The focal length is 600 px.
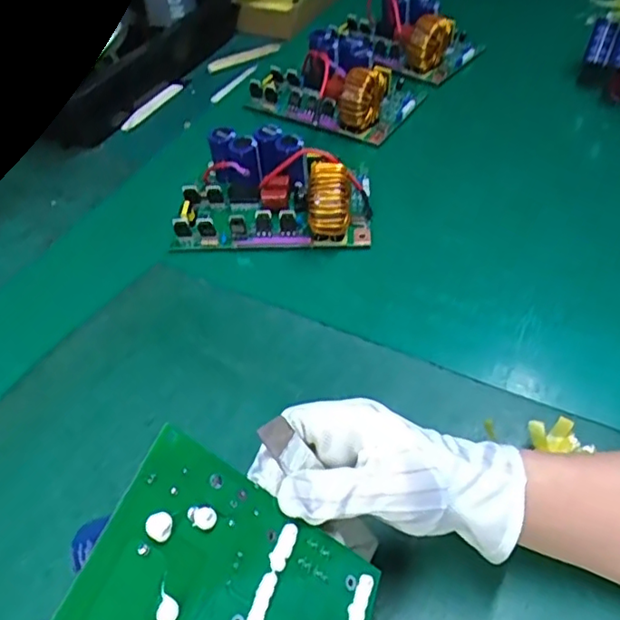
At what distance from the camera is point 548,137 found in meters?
0.81

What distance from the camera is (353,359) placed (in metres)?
0.47

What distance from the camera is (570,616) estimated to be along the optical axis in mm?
341

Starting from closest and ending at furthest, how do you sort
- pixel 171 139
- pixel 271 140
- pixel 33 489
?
pixel 33 489 → pixel 271 140 → pixel 171 139

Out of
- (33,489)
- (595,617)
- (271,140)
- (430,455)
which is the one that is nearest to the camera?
(430,455)

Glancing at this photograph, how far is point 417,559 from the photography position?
365 millimetres

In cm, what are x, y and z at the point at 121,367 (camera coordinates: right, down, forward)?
(-15.2, 4.7, 48.3)

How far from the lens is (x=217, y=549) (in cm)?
25.7

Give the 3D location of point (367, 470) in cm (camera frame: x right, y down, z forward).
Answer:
(2.9, 8.0, 29.7)

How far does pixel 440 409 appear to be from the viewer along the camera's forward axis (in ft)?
1.46

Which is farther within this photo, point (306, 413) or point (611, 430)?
point (611, 430)

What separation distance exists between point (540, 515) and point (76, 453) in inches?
12.54

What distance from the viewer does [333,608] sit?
0.923 feet

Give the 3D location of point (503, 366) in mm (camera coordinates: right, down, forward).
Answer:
(153, 45, 471)

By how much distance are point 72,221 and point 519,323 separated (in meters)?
0.45

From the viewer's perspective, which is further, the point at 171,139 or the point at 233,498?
the point at 171,139

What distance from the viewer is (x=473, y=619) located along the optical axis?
346 millimetres

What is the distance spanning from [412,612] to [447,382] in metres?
0.17

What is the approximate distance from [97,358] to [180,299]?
0.09m

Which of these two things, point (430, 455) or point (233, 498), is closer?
point (233, 498)

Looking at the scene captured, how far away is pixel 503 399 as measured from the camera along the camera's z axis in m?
0.45

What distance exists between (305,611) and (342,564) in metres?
0.03

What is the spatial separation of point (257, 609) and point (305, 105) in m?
0.60
